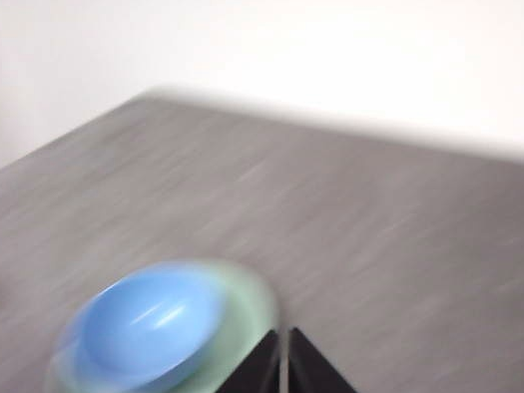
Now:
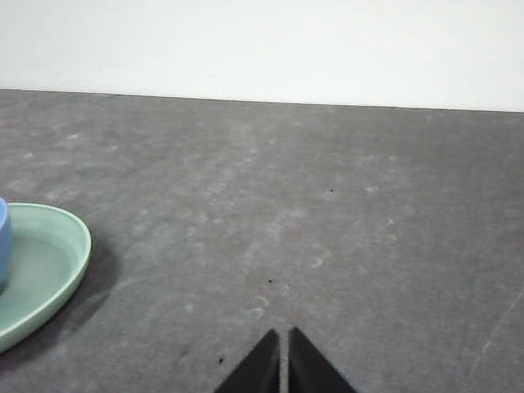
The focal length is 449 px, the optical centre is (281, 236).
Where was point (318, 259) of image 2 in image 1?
[458, 367]
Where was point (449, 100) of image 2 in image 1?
out of view
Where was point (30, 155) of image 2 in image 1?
[214, 194]
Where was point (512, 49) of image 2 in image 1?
out of view
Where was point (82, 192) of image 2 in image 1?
[258, 246]
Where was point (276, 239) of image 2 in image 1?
[421, 335]
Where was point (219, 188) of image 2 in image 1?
[371, 259]
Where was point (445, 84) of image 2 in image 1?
out of view
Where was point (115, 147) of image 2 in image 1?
[281, 192]
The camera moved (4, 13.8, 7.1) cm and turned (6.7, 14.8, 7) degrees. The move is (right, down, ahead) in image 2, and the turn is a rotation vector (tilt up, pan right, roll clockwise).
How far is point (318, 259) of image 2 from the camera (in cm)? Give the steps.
Match in image 1: (458, 367)
Lens distortion: small
With the camera's turn undone = (458, 367) rotated by (-6.7, -14.8, -7) degrees = (355, 400)
Parallax in y = 400 − 259 = 141 px
Pixels from centre = 400 − 236 = 164 px
Depth = (focal length × move down − pixels from centre × move ahead) ÷ parallax = (449 × 13.8 − 164 × 7.1) ÷ 141 = (6196.2 − 1164.4) ÷ 141 = 5031.8 ÷ 141 = 35.7 cm
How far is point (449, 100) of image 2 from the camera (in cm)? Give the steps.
Match in image 1: out of view, so can't triangulate
Depth by eye ≈ 66.9 cm
